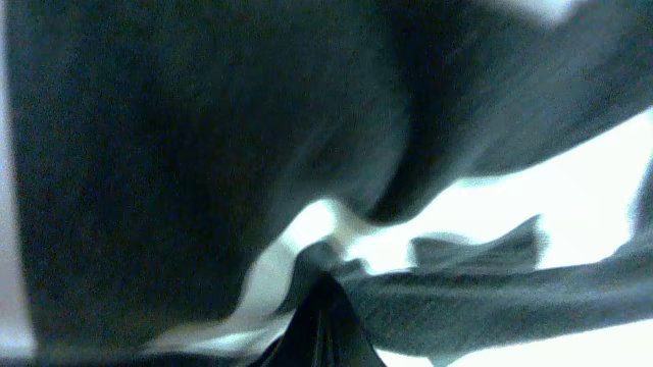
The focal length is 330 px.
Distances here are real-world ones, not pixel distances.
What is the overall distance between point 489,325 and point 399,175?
0.082 m

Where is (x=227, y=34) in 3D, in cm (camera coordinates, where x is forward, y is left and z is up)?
(7.7, 2.4, 3.5)

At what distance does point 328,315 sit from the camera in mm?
73

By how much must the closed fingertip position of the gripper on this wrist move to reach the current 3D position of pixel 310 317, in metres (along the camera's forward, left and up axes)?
(-0.023, 0.003, 0.005)

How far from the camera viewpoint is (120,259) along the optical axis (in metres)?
0.096

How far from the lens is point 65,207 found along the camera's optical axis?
86 millimetres

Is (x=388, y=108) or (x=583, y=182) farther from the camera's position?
(x=583, y=182)

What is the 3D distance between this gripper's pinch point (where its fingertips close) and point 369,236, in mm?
28

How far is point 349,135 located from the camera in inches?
3.85

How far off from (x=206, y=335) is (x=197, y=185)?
0.055 meters

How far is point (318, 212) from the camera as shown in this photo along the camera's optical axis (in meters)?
0.108

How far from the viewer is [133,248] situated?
0.096m

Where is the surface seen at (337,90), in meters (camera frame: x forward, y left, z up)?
(0.091, -0.003, 0.026)

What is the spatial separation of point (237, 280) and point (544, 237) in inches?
4.51

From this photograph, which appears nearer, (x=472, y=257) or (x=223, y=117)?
(x=223, y=117)

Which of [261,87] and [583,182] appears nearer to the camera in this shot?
[261,87]

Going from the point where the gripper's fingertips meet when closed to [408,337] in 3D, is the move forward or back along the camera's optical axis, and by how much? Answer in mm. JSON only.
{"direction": "forward", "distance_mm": 35}

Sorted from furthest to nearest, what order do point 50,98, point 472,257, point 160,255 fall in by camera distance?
point 472,257
point 160,255
point 50,98

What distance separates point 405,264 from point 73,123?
0.107 metres

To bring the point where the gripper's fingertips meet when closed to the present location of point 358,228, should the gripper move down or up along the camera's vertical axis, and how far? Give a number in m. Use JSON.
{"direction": "up", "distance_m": 0.019}

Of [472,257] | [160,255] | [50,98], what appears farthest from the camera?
[472,257]

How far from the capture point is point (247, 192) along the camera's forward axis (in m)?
0.098

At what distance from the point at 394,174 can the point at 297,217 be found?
34 mm

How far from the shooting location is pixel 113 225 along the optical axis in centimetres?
9.2

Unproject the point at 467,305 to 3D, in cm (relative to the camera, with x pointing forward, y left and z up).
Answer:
(13.1, -5.6, -4.8)

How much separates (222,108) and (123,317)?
0.073 metres

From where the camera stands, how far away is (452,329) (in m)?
0.133
